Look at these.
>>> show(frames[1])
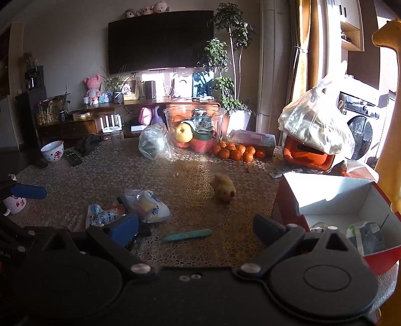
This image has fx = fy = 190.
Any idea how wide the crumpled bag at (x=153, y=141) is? approximately 0.106 metres
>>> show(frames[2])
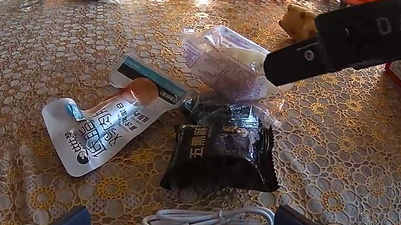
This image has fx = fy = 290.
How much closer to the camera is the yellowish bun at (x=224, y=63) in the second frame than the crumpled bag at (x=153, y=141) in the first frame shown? 0.417 metres
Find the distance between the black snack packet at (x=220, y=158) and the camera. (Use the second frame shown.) approximately 0.166 metres
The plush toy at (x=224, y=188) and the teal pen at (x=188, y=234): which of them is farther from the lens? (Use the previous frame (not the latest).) the plush toy
